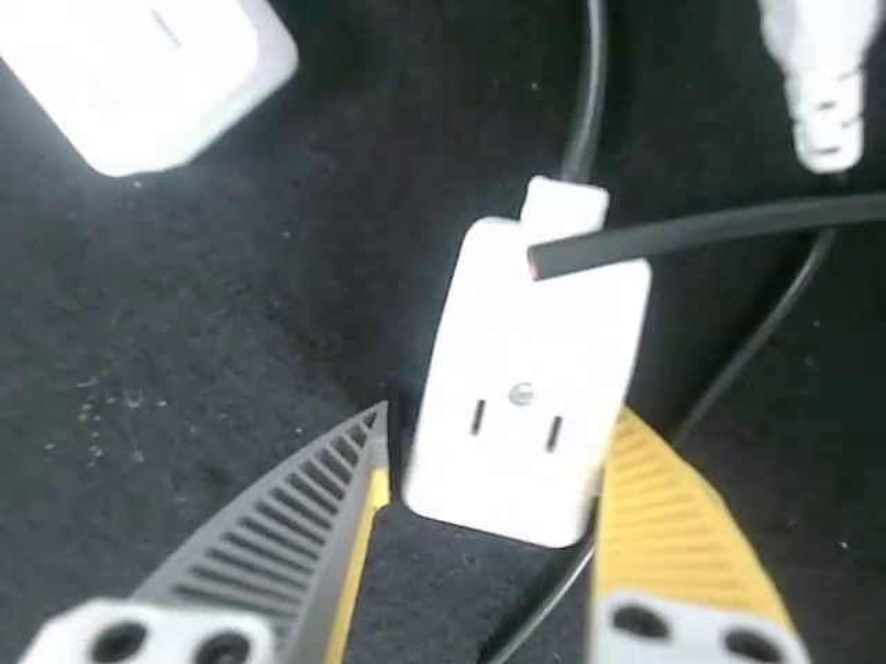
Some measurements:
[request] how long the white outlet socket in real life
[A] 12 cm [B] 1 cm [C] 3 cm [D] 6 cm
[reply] D
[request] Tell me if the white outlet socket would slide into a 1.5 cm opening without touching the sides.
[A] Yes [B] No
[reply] B
